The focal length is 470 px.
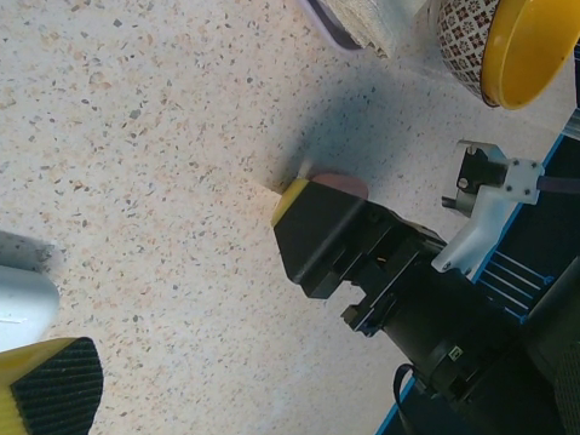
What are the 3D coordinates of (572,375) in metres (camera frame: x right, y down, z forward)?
(0.051, 0.029, 0.083)

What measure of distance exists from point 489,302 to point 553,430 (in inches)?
2.59

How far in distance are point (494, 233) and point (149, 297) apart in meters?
0.196

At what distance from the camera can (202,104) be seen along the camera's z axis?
22.9 cm

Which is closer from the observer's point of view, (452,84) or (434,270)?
(434,270)

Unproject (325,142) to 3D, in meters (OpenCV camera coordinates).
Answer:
(0.024, -0.050, 0.310)

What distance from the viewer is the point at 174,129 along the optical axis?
0.740ft

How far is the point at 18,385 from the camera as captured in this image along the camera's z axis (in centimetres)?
7.6

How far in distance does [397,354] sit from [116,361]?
0.450 metres

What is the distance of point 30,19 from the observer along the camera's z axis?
164 millimetres

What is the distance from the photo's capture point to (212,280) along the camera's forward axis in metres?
0.298

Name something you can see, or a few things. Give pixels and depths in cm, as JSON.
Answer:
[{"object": "yellow bowl", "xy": [539, 10], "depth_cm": 31.5}]

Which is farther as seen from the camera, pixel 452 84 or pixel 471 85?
pixel 452 84

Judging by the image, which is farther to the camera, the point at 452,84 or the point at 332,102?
the point at 452,84

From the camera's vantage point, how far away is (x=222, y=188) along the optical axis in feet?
0.872

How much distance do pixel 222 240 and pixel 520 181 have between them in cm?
17.0

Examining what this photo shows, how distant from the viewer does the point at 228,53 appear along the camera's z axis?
225 mm

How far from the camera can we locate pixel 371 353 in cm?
56.3
